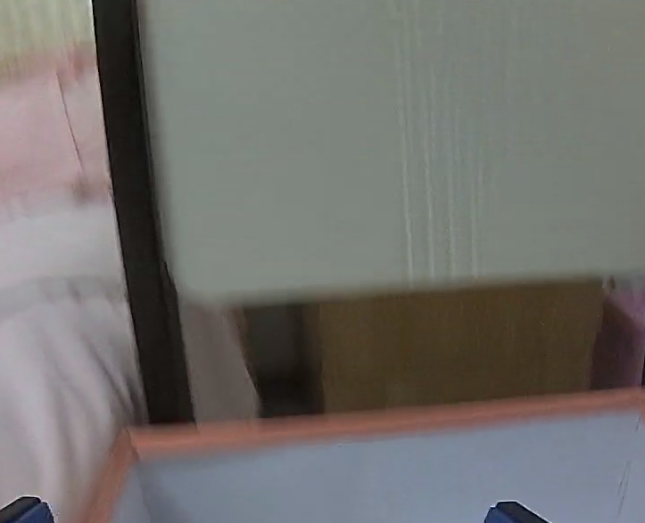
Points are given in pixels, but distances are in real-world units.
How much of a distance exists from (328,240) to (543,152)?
0.13 metres

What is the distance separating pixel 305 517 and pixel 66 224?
0.30m

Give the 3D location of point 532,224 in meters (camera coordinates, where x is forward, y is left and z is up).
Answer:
(0.368, -0.119, 0.023)

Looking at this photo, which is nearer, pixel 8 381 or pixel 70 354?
pixel 8 381

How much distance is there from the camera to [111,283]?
1.374 ft

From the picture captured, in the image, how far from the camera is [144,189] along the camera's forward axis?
34.8 cm

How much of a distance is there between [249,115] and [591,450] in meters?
0.27

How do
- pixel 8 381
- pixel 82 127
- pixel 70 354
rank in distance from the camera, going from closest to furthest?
pixel 8 381
pixel 70 354
pixel 82 127

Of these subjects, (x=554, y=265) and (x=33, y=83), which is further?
(x=33, y=83)

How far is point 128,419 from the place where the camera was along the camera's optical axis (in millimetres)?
357

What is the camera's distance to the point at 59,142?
706 mm

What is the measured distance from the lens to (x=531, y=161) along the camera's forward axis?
1.179ft

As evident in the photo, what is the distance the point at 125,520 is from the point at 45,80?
0.65 metres

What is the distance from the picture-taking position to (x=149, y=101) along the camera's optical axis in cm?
34.2

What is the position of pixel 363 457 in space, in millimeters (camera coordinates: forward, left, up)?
(361, -24, -108)

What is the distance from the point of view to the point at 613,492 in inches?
14.70

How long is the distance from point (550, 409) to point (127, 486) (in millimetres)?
240

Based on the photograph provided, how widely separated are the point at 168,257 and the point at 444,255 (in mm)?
153

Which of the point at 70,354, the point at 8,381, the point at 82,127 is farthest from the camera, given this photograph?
the point at 82,127

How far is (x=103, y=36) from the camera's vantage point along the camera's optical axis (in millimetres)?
330

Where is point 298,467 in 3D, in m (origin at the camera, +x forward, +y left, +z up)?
(0.361, 0.013, -0.114)

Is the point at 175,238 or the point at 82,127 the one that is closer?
the point at 175,238

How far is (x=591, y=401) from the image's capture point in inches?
14.27
